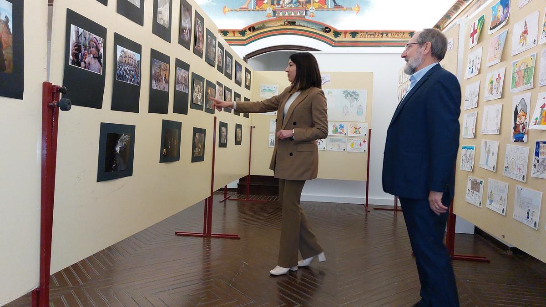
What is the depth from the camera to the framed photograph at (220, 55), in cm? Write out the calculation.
Opposite edges: (221, 43), (219, 72)
Physical size across the view ≈ 31.9 cm
Size in the image = sqrt((221 - 219)^2 + (72 - 43)^2) = 29 px
Focal length ≈ 370 px
Distance from the camera = focal length * physical size / size in the image = 370 * 31.9 / 29 = 407.0 cm
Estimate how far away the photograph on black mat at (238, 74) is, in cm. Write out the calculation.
Opposite edges: (238, 62), (237, 85)
Physical size across the view ≈ 32.5 cm
Size in the image = sqrt((238 - 237)^2 + (85 - 62)^2) = 23 px
Distance from the camera = focal length * physical size / size in the image = 370 * 32.5 / 23 = 522.8 cm
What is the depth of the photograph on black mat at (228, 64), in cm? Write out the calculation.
Opposite edges: (228, 52), (228, 78)
Physical size across the view ≈ 32.0 cm
Size in the image = 78 - 52 = 26 px
Distance from the camera = focal length * physical size / size in the image = 370 * 32.0 / 26 = 455.4 cm
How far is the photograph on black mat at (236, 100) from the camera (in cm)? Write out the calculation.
Opposite edges: (237, 92), (236, 115)
Physical size across the view ≈ 31.9 cm
Size in the image = sqrt((237 - 236)^2 + (115 - 92)^2) = 23 px
Distance from the camera = focal length * physical size / size in the image = 370 * 31.9 / 23 = 513.2 cm
